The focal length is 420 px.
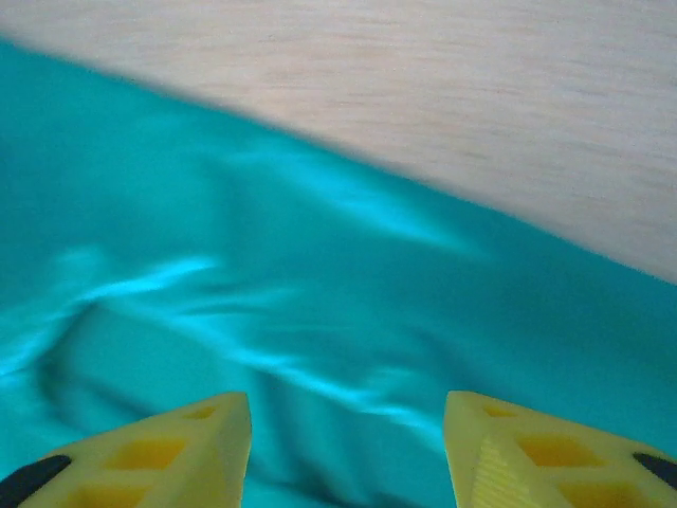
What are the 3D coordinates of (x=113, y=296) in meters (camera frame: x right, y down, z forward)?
(-0.111, 0.019, 0.202)

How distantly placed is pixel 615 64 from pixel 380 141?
0.347ft

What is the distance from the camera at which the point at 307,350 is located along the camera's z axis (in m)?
0.182

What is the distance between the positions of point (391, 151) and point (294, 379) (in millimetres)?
112

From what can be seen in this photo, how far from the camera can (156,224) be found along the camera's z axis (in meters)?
0.202

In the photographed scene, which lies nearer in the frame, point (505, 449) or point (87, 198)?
point (505, 449)

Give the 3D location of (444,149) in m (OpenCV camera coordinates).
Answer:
(0.047, -0.049, 0.187)

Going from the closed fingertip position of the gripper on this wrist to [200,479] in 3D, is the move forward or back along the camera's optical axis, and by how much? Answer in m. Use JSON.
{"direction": "back", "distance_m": 0.028}

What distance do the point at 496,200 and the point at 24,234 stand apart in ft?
0.787

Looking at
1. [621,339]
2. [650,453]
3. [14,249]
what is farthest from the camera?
[14,249]

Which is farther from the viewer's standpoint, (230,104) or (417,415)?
(230,104)

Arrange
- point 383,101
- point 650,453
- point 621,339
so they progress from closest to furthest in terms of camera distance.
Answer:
point 650,453 < point 621,339 < point 383,101

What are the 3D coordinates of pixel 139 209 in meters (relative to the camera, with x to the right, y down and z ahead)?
(-0.100, -0.025, 0.205)

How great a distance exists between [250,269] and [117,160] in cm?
9.5

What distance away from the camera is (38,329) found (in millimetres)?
202

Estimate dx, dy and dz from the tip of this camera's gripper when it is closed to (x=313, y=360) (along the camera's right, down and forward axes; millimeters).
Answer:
(-13, 10, 88)

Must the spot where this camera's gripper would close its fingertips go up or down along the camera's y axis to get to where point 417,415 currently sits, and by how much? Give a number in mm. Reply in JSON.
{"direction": "down", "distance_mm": 31}

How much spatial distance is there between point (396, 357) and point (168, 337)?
0.106 meters

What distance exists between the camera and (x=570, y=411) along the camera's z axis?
16.2cm

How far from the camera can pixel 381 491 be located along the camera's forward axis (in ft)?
0.559

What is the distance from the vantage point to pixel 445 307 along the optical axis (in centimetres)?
17.4

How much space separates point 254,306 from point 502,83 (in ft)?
0.496

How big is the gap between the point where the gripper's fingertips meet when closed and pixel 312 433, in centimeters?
9.5

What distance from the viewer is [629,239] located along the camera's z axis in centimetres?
16.9

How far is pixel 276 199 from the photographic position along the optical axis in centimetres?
19.3

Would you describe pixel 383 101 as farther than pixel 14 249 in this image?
No

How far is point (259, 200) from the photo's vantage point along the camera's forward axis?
0.194 m
